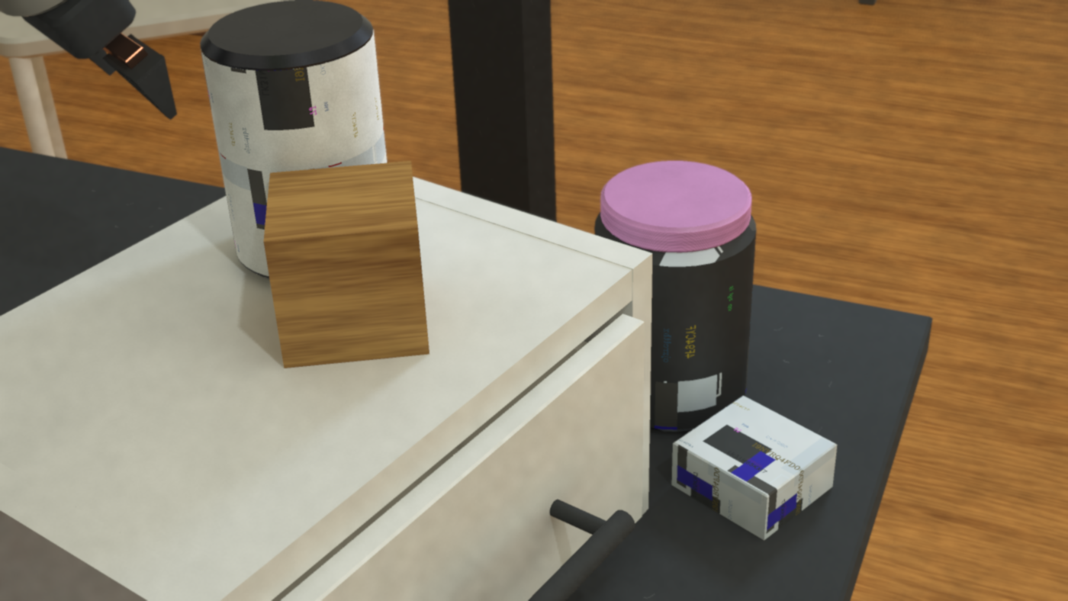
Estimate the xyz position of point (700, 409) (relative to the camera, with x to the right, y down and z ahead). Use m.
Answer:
(0.092, 0.060, 0.745)

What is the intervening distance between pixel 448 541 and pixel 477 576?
0.04 metres

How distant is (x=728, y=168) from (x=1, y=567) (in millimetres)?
2022

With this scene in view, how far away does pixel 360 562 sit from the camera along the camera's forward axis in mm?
481

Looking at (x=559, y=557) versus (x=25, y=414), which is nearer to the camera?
(x=25, y=414)

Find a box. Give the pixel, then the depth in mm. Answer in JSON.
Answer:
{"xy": [754, 466], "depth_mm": 684}

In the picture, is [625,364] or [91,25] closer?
[625,364]

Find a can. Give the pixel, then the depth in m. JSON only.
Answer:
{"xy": [288, 102], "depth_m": 0.557}

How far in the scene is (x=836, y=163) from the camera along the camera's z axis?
2424 mm

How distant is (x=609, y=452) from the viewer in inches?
24.38

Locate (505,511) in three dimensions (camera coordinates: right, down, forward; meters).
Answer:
(-0.012, 0.087, 0.555)

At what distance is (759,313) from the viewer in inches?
33.78

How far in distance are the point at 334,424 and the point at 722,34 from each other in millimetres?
2582

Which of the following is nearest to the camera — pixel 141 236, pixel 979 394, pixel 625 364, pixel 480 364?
pixel 480 364

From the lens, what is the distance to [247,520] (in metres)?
0.47

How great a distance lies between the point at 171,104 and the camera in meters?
0.74

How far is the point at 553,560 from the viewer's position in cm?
60.5

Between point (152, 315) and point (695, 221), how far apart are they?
27.5 cm

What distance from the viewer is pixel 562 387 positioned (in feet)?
1.86
